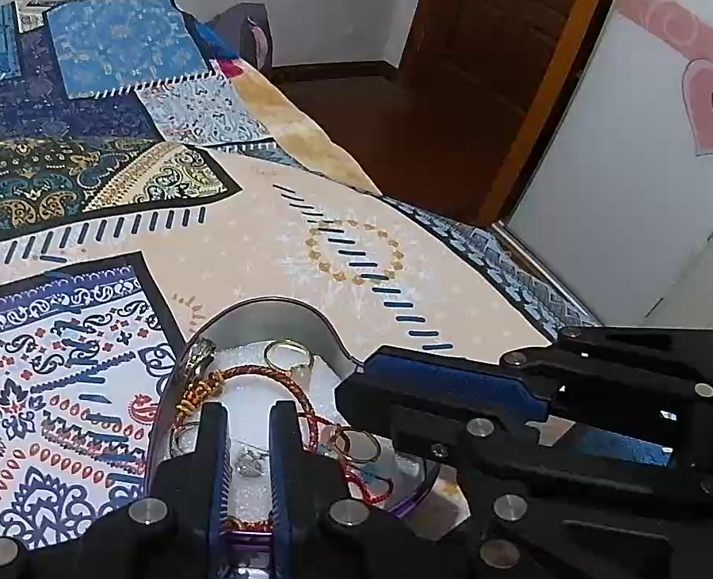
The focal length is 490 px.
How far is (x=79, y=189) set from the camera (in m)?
0.24

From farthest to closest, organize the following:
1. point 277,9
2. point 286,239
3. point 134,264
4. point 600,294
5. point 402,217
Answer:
point 277,9
point 600,294
point 402,217
point 286,239
point 134,264

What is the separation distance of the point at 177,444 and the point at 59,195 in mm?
172

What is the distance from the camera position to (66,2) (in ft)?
1.73

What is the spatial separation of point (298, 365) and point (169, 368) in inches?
2.28

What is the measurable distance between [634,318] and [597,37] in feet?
2.18

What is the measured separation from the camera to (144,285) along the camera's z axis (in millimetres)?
223

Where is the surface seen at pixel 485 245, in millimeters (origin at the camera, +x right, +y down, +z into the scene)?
(91, -30, 333)

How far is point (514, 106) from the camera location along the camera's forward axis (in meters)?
1.71

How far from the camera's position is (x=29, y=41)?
483 mm

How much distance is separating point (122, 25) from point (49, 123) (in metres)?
0.21

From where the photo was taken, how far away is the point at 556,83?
3.332 ft

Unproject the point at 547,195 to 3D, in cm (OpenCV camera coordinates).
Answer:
(50.9, -24.0, 119.3)

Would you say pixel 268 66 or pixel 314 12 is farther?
pixel 314 12

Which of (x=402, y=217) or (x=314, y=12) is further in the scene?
(x=314, y=12)

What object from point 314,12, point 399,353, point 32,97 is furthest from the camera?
point 314,12

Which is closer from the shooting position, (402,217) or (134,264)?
(134,264)

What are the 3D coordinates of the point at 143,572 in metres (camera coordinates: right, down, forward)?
(-0.032, 0.046, 0.064)

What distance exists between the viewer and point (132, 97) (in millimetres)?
509

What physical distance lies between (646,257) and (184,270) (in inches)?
43.66

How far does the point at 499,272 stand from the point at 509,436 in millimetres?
195

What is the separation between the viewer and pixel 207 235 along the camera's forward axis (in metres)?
0.26

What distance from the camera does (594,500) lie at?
0.09m
